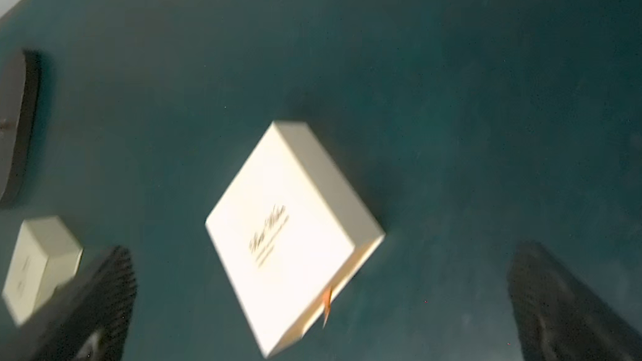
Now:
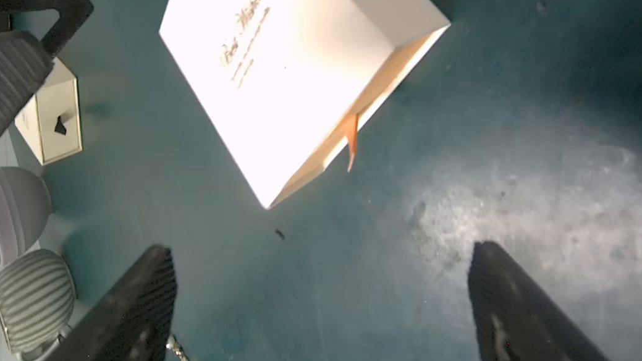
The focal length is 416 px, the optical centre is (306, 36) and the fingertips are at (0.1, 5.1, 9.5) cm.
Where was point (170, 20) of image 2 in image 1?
[216, 214]
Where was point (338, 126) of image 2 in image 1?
[319, 295]
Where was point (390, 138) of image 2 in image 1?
[349, 308]
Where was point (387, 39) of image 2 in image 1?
[352, 243]
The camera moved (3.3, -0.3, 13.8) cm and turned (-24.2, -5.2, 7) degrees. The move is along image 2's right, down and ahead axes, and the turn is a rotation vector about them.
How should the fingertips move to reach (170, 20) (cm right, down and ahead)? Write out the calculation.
Same point in image 1: (216, 214)
Lens distortion: small
Without the rotation = (216, 214) rotated by (24.2, 5.2, -7) degrees = (271, 34)
Parallax in x = 271 − 170 = 101 px
Pixels from centre = 271 − 306 = -35 px
Depth = (focal length × move right − pixels from centre × move ahead) / parallax = (416 × 3.3 − (-35) × 13.8) / 101 = (1372.8 − (-483)) / 101 = 1855.8 / 101 = 18.4 cm
Right of the camera = (x − centre x) × depth / focal length = (170 − 306) × 18.4 / 416 = -6.0 cm
Down from the camera = (y − centre y) × depth / focal length = (20 − 36) × 18.4 / 416 = -0.7 cm
From the fingertips = (right, down, depth) − fingertips = (-6.0, -0.7, 18.4) − (0.1, 5.1, 9.5) = (-6.1, -5.8, 8.9) cm
Would the fingertips close on that exact spot? no
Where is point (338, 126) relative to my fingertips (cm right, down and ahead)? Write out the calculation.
Same point in image 1: (319, 295)
Lens distortion: small, but non-square pixels can throw off triangulation
Depth by eye ≈ 13.6 cm
Right of the camera ≈ 1.0 cm
Down from the camera ≈ 2.7 cm
From the fingertips = (right, down, depth) − fingertips = (1.0, 2.7, 13.6) − (0.1, 5.1, 9.5) = (0.9, -2.4, 4.1) cm
Would the fingertips close on that exact spot? no
